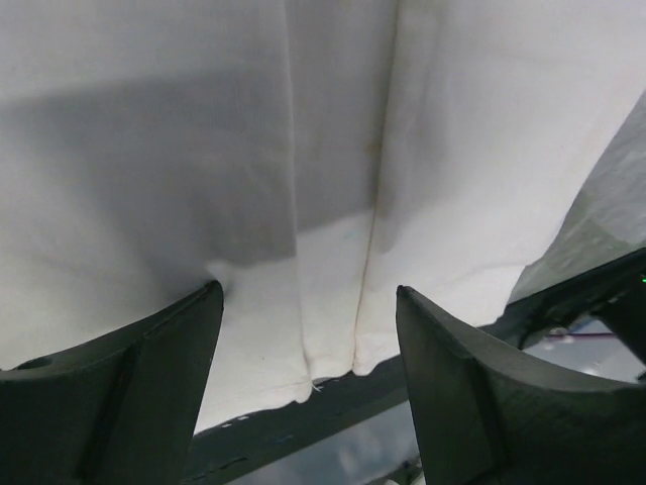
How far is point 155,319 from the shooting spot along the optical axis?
0.10 m

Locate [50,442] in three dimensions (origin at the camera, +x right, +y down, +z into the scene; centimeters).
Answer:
(-4.3, 3.1, 6.2)

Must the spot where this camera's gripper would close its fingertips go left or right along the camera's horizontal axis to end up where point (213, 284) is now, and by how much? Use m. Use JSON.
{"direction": "left", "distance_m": 0.034}

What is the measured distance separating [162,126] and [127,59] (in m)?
0.02

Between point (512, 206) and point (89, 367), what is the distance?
0.18 m

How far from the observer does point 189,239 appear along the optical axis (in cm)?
12.7

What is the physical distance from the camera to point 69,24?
7.3cm

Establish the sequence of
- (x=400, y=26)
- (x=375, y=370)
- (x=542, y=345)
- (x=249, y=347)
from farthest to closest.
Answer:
(x=542, y=345)
(x=375, y=370)
(x=249, y=347)
(x=400, y=26)

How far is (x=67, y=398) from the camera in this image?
0.06 meters

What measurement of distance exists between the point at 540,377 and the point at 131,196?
0.343 ft

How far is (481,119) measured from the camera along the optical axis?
140 millimetres

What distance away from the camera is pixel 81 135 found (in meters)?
0.09

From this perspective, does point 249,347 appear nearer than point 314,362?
Yes

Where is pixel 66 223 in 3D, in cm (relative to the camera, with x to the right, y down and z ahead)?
(-6.9, -0.6, 10.6)

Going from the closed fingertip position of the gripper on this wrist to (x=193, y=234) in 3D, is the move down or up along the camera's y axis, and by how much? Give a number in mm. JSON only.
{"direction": "up", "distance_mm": 21}

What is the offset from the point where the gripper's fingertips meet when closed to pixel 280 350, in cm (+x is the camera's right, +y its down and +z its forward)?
(-1.5, 3.6, 5.1)

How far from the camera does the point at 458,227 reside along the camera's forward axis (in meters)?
0.18

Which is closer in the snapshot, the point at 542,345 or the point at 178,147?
the point at 178,147

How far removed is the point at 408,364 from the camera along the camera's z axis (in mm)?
128

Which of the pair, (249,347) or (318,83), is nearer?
(318,83)

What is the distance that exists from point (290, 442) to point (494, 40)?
307mm

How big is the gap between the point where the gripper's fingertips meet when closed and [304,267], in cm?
1.6

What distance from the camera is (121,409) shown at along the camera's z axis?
3.14 inches

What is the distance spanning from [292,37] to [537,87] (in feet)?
0.32

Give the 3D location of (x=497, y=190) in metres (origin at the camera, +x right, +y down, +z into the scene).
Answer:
(0.079, -0.024, 0.176)

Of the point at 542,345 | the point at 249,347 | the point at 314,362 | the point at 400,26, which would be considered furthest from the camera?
the point at 542,345

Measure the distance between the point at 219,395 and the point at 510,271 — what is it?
183 millimetres
